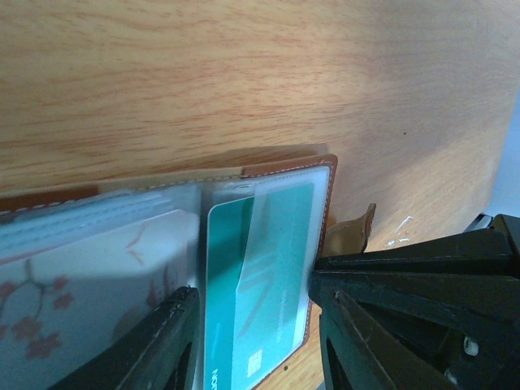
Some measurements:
### Moving the card holder at (89, 262) horizontally to reach the teal card: right or left?
A) right
B) left
A

### If the card holder at (89, 262) were pushed to the teal card, would it move closer to the viewer or farther from the viewer?
A) closer
B) farther
B

### Hey, if I want the gripper to line up with the card holder at (89, 262), should it head down or up in the picture?
A) up
B) down
A

